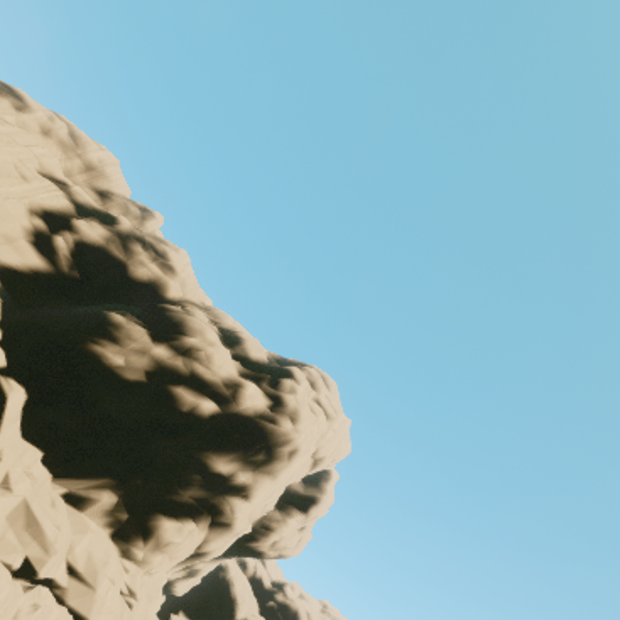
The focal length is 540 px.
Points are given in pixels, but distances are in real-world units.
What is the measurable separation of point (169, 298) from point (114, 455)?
11879 millimetres

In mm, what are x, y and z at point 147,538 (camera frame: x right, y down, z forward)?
(-6553, 9271, 21236)

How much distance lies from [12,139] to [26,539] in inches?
943

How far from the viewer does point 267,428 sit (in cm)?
2526

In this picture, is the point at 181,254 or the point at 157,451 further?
the point at 181,254

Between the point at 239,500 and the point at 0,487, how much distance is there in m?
10.2

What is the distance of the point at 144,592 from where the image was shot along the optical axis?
804 inches

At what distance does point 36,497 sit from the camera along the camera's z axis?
18.6 m

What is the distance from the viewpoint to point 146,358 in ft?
76.4

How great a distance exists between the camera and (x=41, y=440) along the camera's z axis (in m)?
20.0

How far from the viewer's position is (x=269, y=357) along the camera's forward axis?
31915 mm

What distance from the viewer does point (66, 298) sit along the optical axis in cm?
2715

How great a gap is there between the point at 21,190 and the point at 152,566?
66.4 ft

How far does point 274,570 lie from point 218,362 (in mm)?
39435

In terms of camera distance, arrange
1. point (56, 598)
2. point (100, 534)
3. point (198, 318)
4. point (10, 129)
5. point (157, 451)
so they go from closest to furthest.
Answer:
point (56, 598) → point (100, 534) → point (157, 451) → point (198, 318) → point (10, 129)

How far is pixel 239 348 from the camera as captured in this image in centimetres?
2844

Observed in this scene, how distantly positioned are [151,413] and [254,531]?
11398 millimetres

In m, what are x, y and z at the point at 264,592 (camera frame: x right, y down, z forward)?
(-4.50, 27.47, 50.12)

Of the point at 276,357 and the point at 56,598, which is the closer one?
the point at 56,598

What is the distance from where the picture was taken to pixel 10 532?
16561 mm

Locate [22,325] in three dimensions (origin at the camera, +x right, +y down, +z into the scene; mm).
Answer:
(-11007, 718, 21165)

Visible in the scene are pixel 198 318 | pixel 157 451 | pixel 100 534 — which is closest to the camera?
pixel 100 534

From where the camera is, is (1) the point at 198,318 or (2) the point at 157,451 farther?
(1) the point at 198,318
